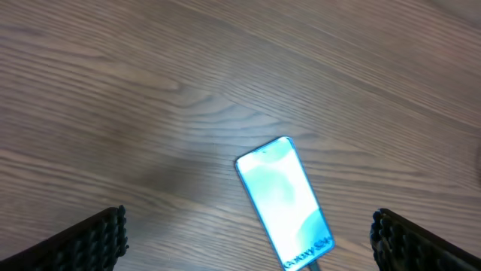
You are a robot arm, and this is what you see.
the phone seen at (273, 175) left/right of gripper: Right.
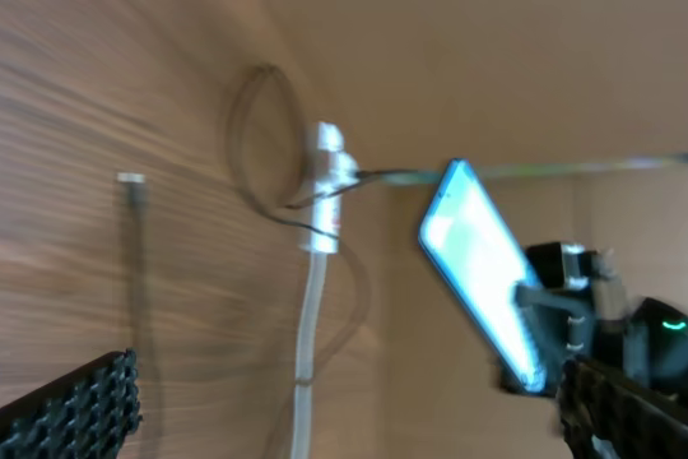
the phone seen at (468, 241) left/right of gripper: Right.
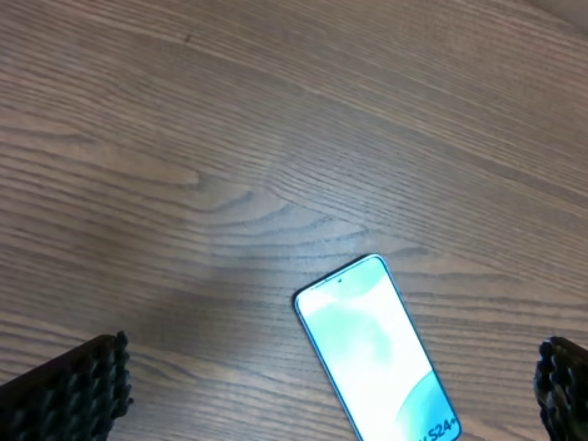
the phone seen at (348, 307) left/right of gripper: Right.
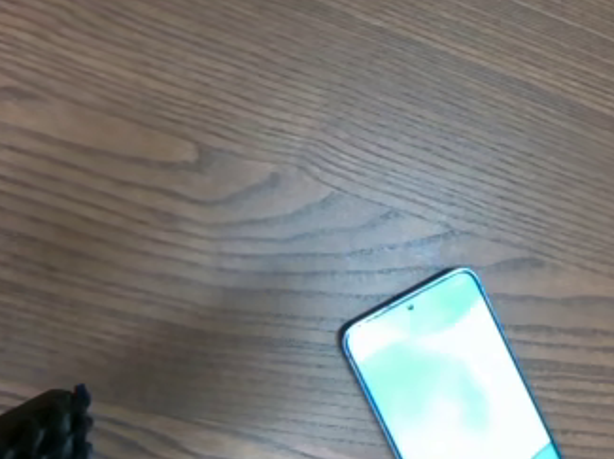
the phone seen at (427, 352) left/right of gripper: Right.
